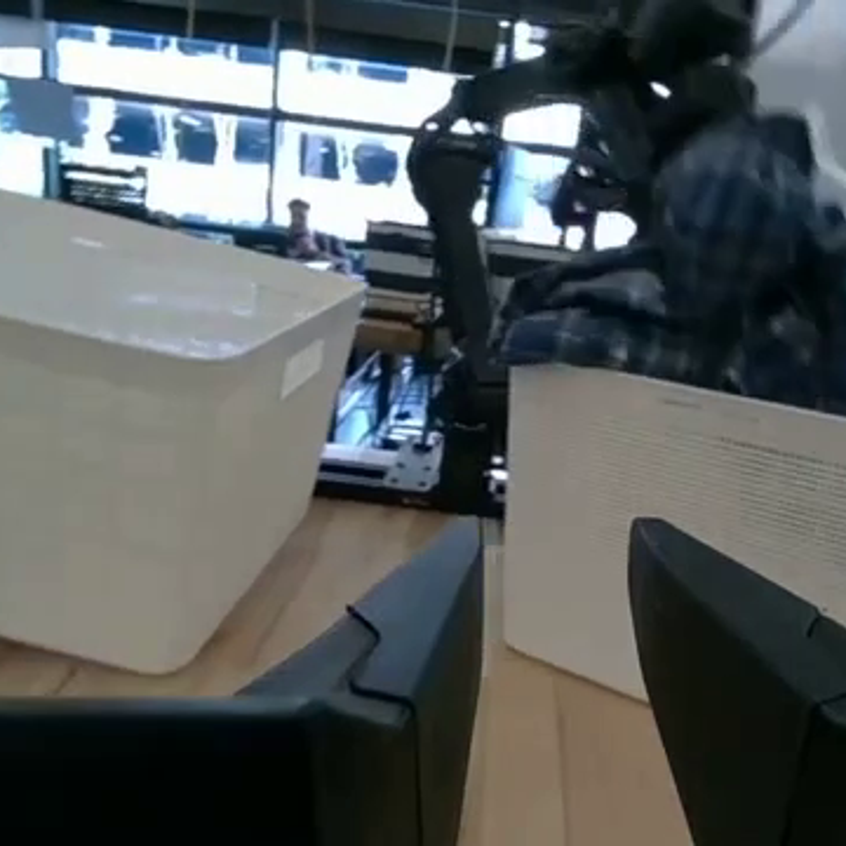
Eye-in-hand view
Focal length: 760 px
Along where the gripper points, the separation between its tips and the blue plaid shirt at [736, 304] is 0.345 m.
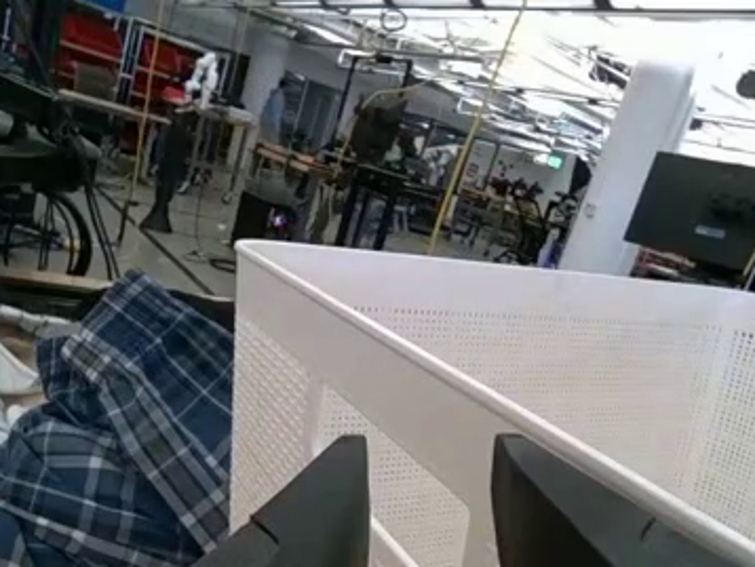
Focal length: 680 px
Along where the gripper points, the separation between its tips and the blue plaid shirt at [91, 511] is 0.187 m.
